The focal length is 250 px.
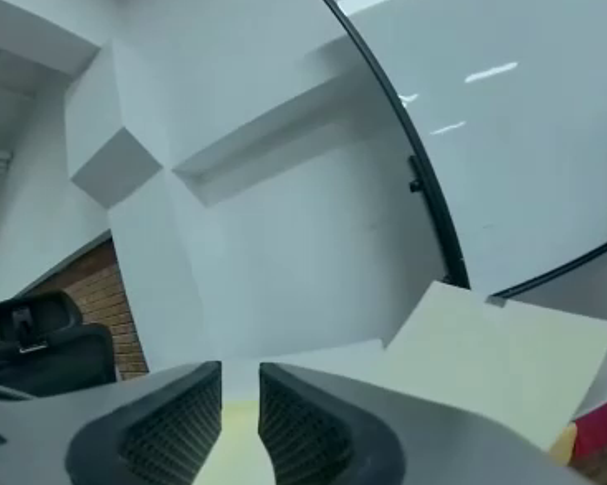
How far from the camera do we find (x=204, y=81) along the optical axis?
29.06 inches

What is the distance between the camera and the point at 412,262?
30.57 inches

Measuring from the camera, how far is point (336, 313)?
0.836 meters

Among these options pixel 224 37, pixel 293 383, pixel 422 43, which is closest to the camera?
pixel 293 383

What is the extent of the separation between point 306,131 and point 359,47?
1.184 ft

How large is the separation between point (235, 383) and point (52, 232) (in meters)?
1.543

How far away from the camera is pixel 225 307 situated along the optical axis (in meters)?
0.855

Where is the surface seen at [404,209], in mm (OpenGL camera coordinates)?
(316, 101, -774)

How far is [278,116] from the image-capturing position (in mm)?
750

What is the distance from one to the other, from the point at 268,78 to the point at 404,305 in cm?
82.8

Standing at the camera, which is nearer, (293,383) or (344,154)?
(293,383)

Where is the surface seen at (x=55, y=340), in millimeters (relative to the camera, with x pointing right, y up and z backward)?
(-749, -321, -503)

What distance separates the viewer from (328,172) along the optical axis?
2.679 feet

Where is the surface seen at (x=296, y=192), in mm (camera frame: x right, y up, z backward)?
(-20, 169, -844)

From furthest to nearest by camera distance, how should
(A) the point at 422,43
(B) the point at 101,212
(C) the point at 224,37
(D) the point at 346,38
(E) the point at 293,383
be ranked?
(B) the point at 101,212, (C) the point at 224,37, (D) the point at 346,38, (A) the point at 422,43, (E) the point at 293,383

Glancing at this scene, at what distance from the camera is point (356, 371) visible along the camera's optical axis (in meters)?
0.523

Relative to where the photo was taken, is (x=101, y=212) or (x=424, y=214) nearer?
(x=424, y=214)

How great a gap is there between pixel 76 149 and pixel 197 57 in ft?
1.998

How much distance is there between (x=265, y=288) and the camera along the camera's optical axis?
0.886 metres

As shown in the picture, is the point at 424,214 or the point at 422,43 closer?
the point at 422,43

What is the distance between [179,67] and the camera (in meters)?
0.756

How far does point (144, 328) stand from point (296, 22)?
4.095 ft

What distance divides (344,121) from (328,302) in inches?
23.74
